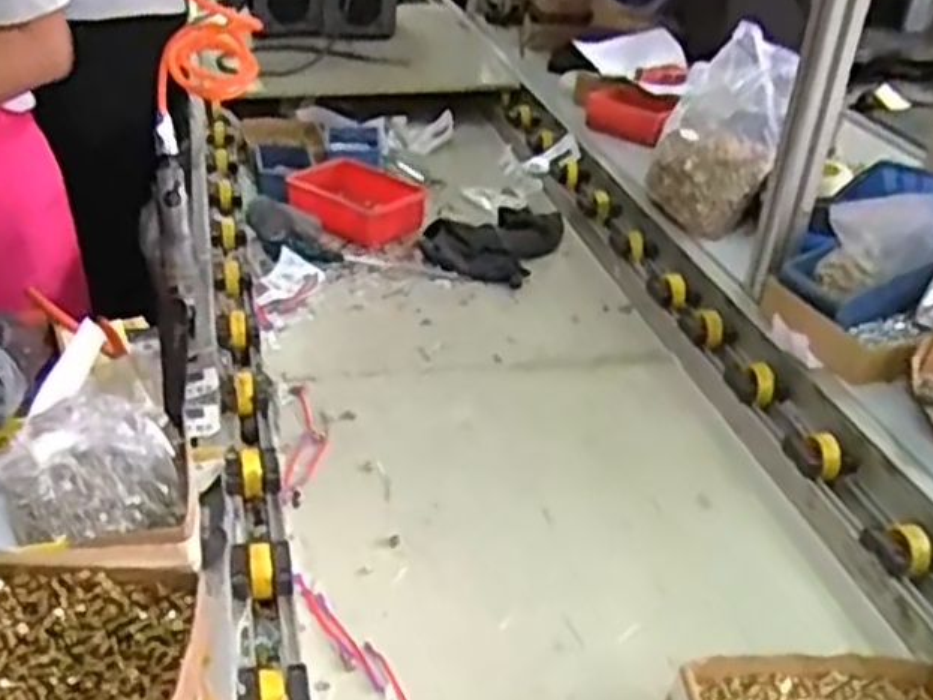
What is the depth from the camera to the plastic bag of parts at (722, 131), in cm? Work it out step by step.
Edges: (768, 41), (679, 227)
Actual size parallel to the image plane ≈ 27.8 cm
Apparent size = √((768 - 679)² + (227 - 41)²) = 206 px
Focal length ≈ 1040 px
Distance = focal length · actual size / apparent size = 1040 · 27.8 / 206 = 140.3 cm
